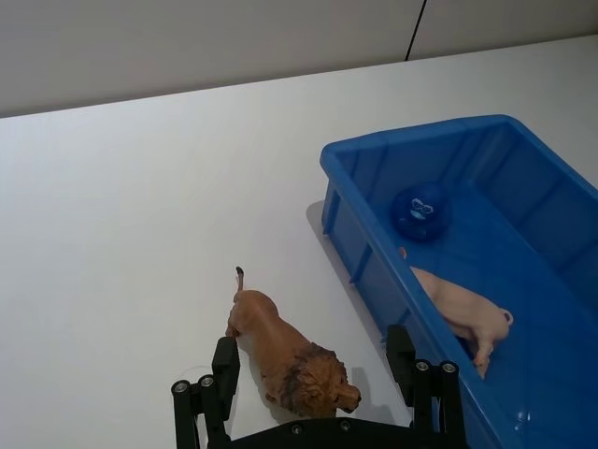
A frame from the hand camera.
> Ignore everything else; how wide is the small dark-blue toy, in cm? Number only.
4.3
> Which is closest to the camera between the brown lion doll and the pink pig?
brown lion doll
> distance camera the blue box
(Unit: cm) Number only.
30.0
